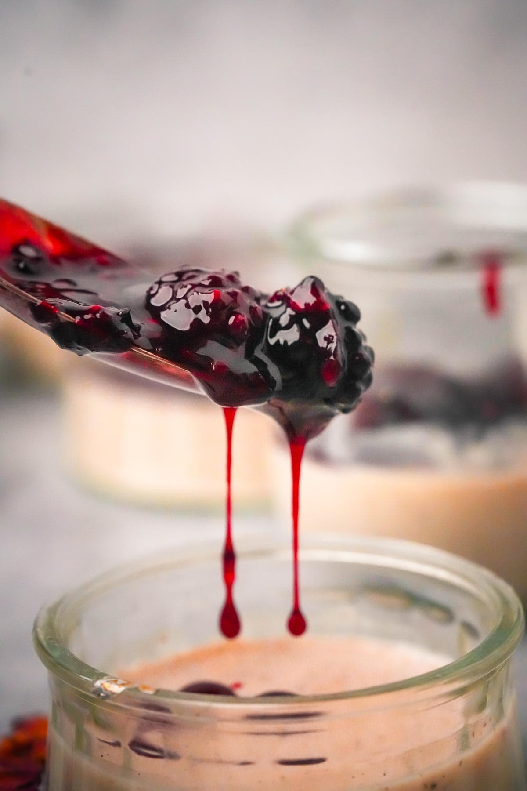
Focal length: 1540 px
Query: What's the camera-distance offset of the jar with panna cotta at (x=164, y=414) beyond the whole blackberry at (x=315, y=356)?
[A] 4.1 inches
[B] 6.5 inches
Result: [B]
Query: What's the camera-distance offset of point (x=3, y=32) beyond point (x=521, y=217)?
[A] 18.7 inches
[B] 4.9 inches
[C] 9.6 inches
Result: [B]
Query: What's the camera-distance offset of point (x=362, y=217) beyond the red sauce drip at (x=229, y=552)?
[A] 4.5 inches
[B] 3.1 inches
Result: [A]
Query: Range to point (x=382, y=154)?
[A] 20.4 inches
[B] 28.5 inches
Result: [A]
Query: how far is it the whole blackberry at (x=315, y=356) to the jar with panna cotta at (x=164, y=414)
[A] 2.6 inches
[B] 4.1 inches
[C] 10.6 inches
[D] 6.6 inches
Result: [D]
